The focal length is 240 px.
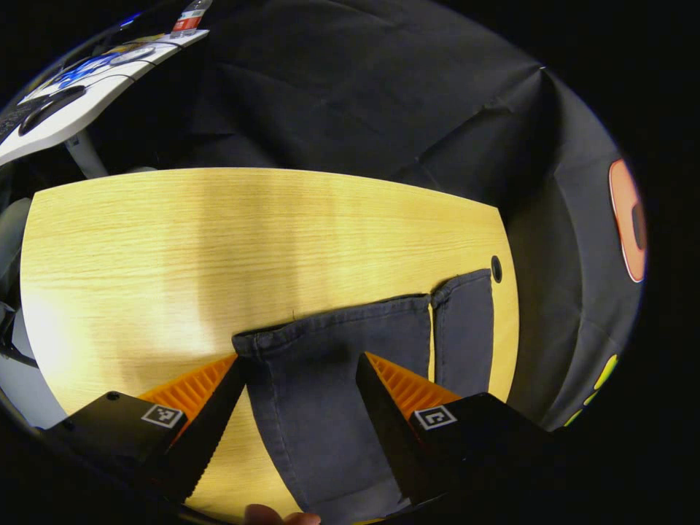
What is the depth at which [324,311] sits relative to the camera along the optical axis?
18.2 centimetres

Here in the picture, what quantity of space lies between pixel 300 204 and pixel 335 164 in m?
0.53

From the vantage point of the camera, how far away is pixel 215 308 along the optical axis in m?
0.14

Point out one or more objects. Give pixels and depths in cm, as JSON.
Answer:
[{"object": "wooden table", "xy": [170, 241], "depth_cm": 13.0}]

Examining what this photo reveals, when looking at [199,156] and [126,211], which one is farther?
[199,156]

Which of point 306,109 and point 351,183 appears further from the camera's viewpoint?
point 306,109

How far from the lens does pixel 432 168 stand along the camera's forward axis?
0.59 meters

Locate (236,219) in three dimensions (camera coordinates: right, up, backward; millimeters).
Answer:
(-86, 38, -161)

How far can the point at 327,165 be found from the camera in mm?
652

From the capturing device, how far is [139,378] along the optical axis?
0.09 metres

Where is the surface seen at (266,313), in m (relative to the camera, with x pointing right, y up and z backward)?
(-0.060, -0.043, -0.158)

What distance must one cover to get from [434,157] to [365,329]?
0.58 meters

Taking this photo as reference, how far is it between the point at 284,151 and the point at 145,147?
55.2cm

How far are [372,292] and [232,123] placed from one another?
2.465ft

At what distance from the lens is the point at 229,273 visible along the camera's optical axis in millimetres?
150

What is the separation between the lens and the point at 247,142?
65.2 cm

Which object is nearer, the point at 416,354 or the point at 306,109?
the point at 416,354

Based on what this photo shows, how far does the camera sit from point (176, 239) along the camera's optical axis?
0.13 metres
